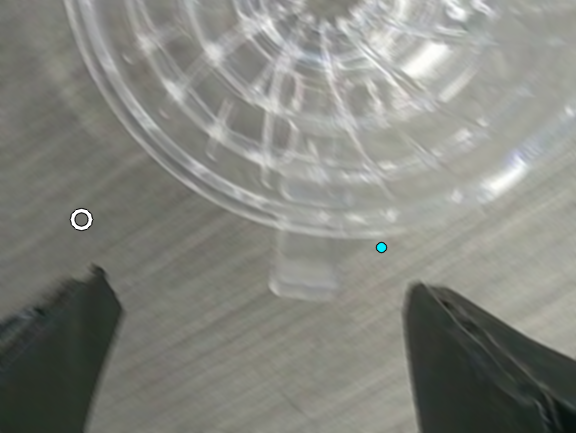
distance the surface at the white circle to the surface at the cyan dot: 9 centimetres
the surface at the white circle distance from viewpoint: 22 centimetres
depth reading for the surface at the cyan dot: 22 centimetres
